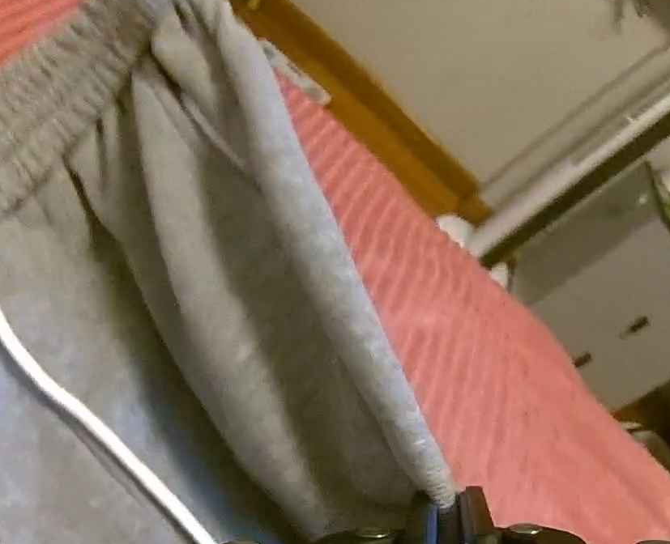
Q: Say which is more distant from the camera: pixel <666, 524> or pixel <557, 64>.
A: Of pixel <666, 524> and pixel <557, 64>, the more distant from the viewpoint is pixel <557, 64>.
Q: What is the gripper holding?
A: Grey fabric clothing
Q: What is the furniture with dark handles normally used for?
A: Storing clothes or other belongings
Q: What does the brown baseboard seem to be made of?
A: It seems to be made of wood.
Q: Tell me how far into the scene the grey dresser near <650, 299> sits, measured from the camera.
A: Along the camera's viewing axis, the grey dresser near <650, 299> is 1.28 meters out.
